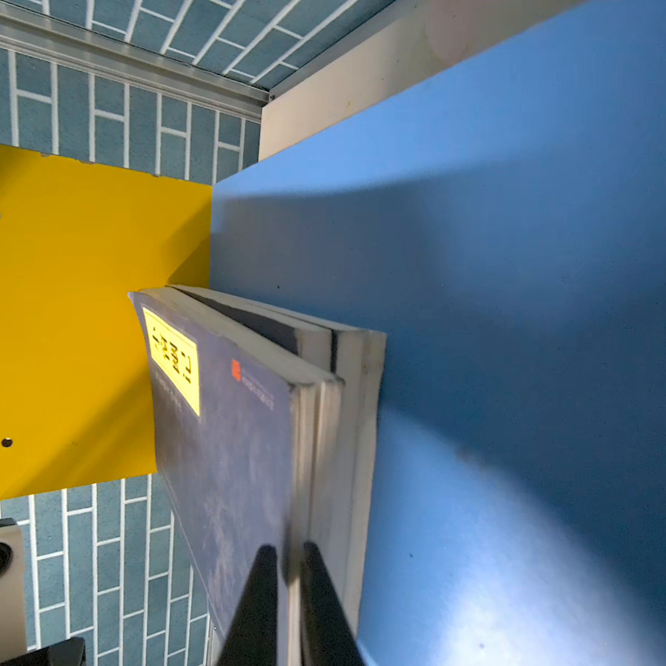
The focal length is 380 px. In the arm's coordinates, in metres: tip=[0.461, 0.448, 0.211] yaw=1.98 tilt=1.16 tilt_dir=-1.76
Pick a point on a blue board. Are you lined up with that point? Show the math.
Blue board: at (551, 218)
Going straight down, the gripper lands at: (410, 527)
Error right in the image ~ 0.045 m
Error up in the image ~ 0.075 m
Image right, in the arm's axes = (cos(yaw), sin(yaw)) = (cos(1.98), sin(1.98)) = (-0.398, 0.917)
Image up, in the arm's axes = (-sin(yaw), cos(yaw)) = (-0.917, -0.398)
Move = error right * image right + error up * image up = 0.045 * (-0.398, 0.917) + 0.075 * (-0.917, -0.398) = (-0.087, 0.011) m
New position = tip + move = (0.461, 0.448) + (-0.087, 0.011) = (0.374, 0.459) m
Length of the move = sqrt((-0.087)**2 + 0.011**2) = 0.088 m
Lined up (within 0.02 m)? 0.088 >= 0.02, so no
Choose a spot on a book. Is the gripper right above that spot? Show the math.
Book: at (245, 403)
Going straight down, the gripper lands at: (410, 527)
Error right in the image ~ -0.015 m
Error up in the image ~ 0.036 m
Image right, in the arm's axes = (cos(yaw), sin(yaw)) = (cos(1.98), sin(1.98)) = (-0.398, 0.917)
Image up, in the arm's axes = (-sin(yaw), cos(yaw)) = (-0.917, -0.398)
Move = error right * image right + error up * image up = -0.015 * (-0.398, 0.917) + 0.036 * (-0.917, -0.398) = (-0.027, -0.028) m
New position = tip + move = (0.461, 0.448) + (-0.027, -0.028) = (0.434, 0.420) m
Length of the move = sqrt((-0.027)**2 + (-0.028)**2) = 0.039 m
Lined up (within 0.02 m)? 0.039 >= 0.02, so no
